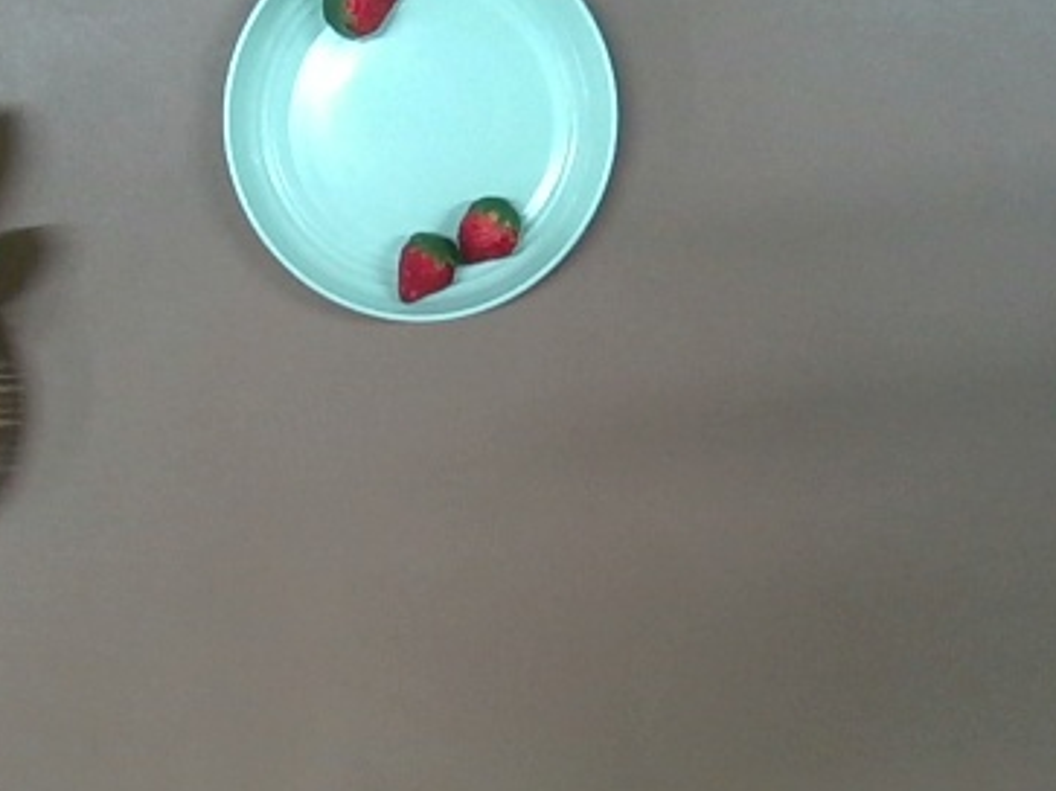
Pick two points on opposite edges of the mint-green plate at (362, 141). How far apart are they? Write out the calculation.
Actual size ≈ 19.8 cm
Edge pixels: (225, 117), (618, 117)
Size in the image = 618 − 225 = 393 px
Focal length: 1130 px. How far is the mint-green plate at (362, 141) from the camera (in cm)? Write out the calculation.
Depth = focal length × actual size ÷ size in the image = 1130 × 19.8 ÷ 393 = 56.9 cm
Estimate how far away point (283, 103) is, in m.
0.58
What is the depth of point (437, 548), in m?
0.66
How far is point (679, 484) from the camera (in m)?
0.65
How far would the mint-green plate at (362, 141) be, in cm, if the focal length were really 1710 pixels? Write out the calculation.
Depth = focal length × actual size ÷ size in the image = 1710 × 19.8 ÷ 393 = 86.2 cm
